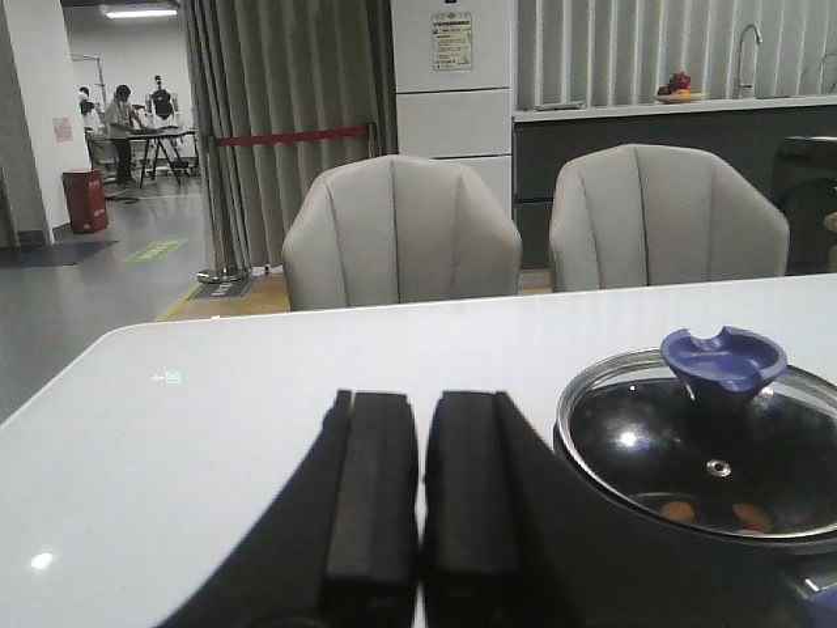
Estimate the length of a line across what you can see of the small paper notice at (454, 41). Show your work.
True size ≈ 19.1 cm
Endpoints: (432, 41), (472, 41)
Size in pixels = 472 - 432 = 40 px
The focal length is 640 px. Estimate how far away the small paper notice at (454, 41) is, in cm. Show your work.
Distance from the camera = focal length · true size / size in pixels = 640 · 19.1 / 40 = 305.6 cm
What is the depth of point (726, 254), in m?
1.321
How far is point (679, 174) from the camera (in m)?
1.363
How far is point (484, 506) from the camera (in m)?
0.092
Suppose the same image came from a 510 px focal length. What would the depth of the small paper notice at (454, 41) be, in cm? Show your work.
Distance from the camera = focal length · true size / size in pixels = 510 · 19.1 / 40 = 243.5 cm
